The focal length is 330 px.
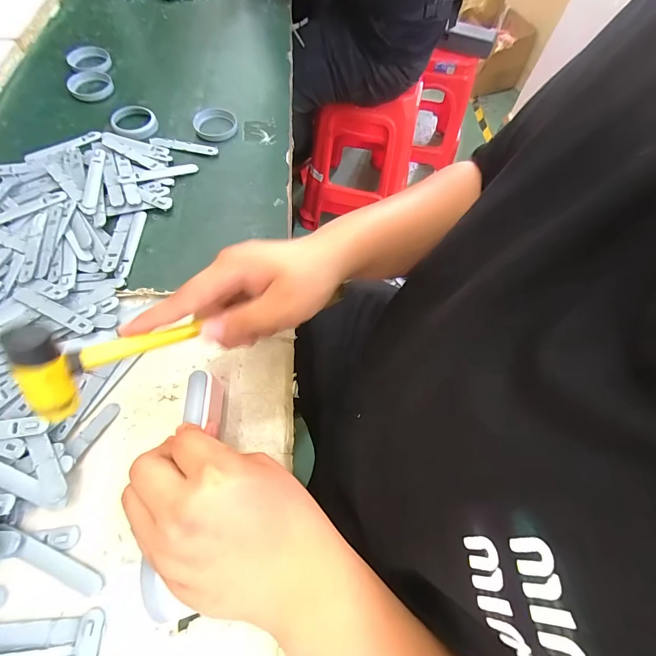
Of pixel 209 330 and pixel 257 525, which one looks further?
pixel 209 330

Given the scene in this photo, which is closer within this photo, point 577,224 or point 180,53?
point 577,224

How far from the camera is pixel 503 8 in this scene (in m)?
1.636

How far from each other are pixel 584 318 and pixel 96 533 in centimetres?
36.7

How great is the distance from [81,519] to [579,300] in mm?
379

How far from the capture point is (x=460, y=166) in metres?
0.374

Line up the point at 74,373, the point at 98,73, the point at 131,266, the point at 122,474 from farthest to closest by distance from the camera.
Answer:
the point at 98,73, the point at 131,266, the point at 122,474, the point at 74,373

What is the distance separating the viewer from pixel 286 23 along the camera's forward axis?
0.589m

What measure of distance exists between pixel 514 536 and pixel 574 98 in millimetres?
267

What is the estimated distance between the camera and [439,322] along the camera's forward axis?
0.799ft

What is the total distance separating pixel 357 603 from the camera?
0.614 ft

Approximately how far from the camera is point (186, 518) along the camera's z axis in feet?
0.560

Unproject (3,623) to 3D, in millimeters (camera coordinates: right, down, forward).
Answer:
(-227, 207, 228)

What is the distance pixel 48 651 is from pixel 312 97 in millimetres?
1034

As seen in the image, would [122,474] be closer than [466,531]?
No

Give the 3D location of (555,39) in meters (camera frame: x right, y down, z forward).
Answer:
(0.863, -1.092, 1.231)

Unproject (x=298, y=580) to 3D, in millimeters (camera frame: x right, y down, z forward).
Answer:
(-17, 141, 182)

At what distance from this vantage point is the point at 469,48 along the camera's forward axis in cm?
108.8

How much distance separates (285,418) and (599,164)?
286 millimetres

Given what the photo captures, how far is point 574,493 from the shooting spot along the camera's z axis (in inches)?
5.66

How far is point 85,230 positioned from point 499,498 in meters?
0.456

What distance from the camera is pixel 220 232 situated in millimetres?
393

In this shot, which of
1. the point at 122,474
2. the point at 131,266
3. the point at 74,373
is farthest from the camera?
the point at 131,266
